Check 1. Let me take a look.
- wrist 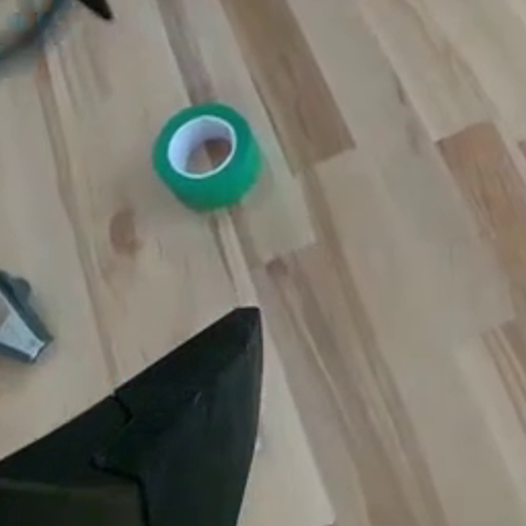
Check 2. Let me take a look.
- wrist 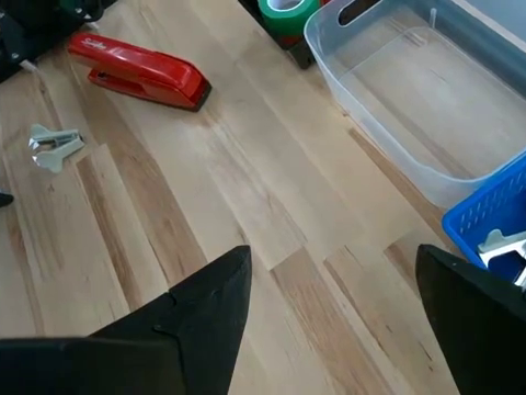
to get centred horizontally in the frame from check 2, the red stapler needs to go right.
